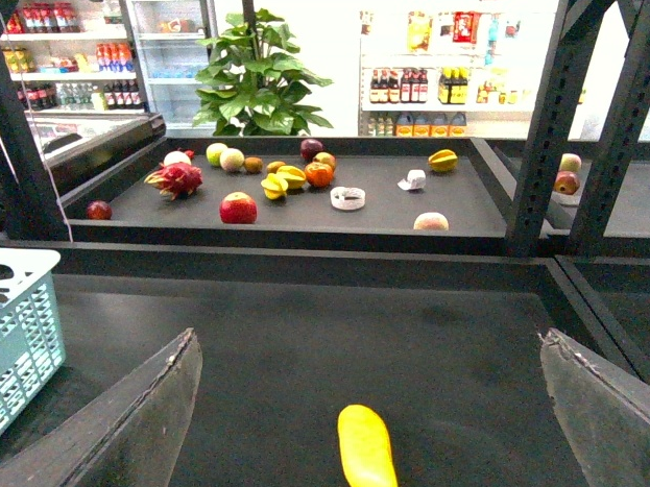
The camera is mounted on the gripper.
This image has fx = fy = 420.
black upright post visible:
Yes.
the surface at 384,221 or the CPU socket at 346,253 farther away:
Not found.
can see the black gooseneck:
No.
